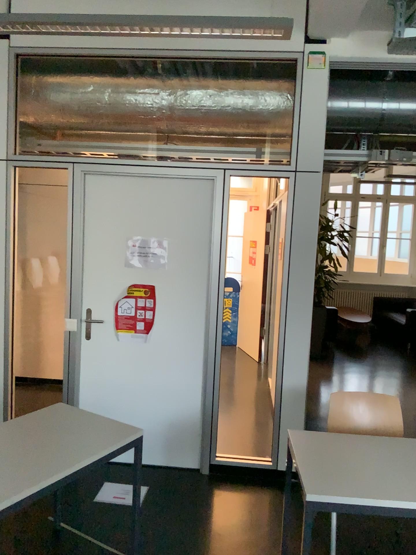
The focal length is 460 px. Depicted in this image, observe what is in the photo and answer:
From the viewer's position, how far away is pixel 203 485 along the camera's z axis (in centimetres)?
310

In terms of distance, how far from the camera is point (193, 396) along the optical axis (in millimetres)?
3316

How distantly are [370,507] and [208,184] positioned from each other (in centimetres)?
216

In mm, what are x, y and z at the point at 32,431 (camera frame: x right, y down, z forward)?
(-812, 743, 2143)

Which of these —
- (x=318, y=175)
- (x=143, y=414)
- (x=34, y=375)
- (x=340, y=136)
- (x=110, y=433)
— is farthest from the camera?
(x=34, y=375)

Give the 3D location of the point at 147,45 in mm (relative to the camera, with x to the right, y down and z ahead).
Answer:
(-317, -1195, 2441)

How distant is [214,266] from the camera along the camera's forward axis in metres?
3.15

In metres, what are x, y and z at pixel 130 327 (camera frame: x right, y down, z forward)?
(-0.55, 0.40, 3.31)

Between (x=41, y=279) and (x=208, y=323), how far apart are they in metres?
2.49

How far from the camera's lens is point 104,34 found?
2.29 meters

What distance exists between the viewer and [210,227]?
3.18 metres

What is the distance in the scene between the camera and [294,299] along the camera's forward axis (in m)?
3.09

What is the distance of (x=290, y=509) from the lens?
235cm

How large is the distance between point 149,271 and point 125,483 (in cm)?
142

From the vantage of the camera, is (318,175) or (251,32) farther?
(318,175)

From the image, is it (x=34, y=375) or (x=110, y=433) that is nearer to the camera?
(x=110, y=433)

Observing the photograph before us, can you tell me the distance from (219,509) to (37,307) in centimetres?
292

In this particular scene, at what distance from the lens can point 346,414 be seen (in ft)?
8.75

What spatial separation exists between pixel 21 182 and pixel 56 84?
4.28ft

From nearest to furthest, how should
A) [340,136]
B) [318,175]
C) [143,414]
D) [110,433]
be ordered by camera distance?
[110,433], [318,175], [143,414], [340,136]

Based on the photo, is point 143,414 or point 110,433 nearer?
point 110,433

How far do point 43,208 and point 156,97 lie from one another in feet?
6.76

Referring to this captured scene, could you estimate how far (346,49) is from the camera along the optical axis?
295 cm
